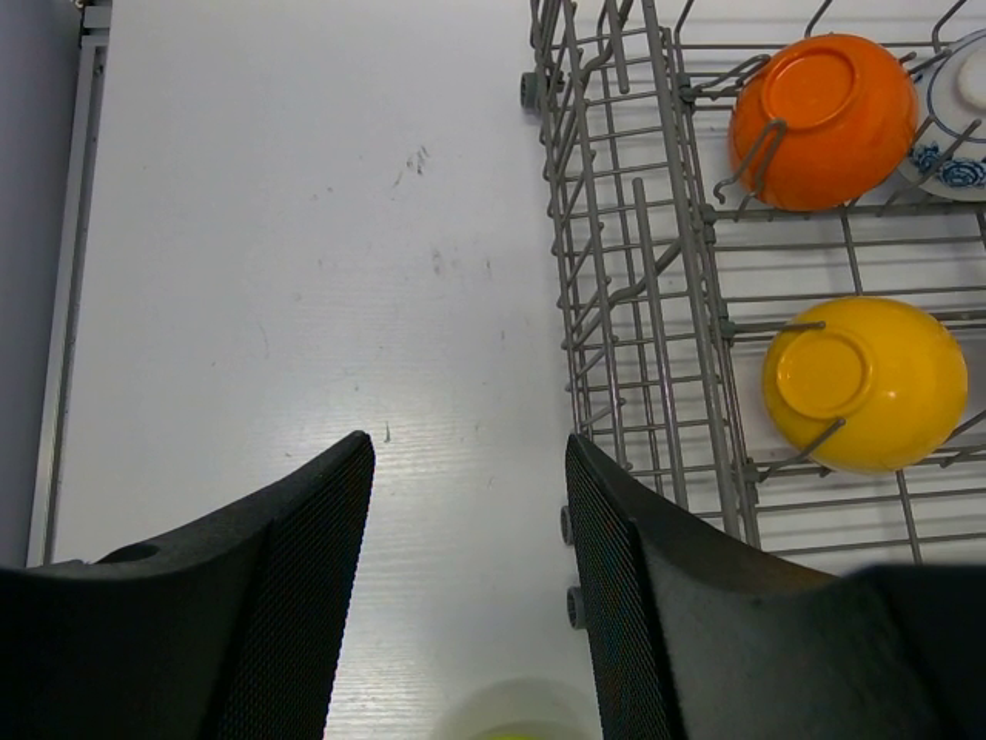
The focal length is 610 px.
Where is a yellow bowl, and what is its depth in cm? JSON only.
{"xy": [885, 369], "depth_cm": 32.4}
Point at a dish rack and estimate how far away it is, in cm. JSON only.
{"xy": [655, 304], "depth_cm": 24.7}
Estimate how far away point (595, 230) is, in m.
0.304
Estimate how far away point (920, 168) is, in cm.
41.5
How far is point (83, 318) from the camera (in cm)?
43.2
